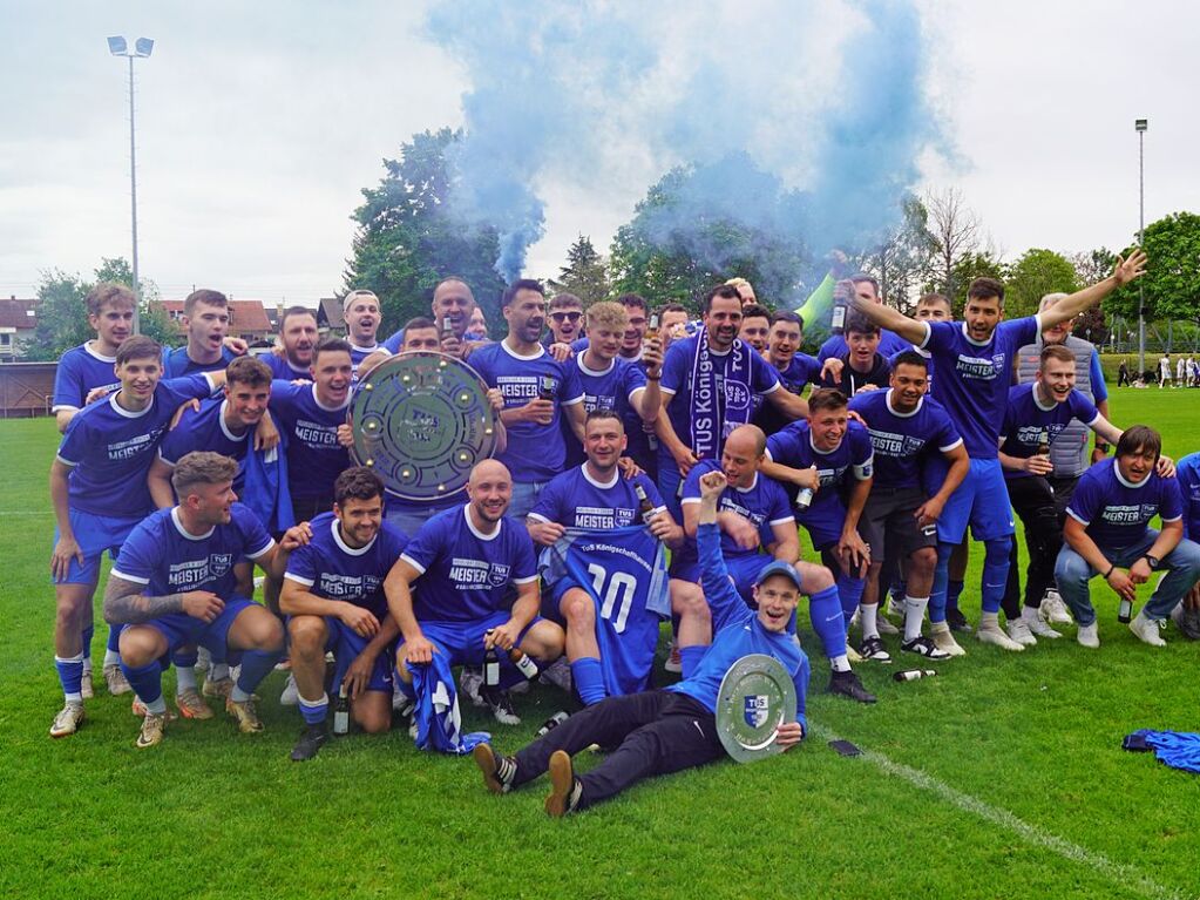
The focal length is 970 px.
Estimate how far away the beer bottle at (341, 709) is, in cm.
496.5
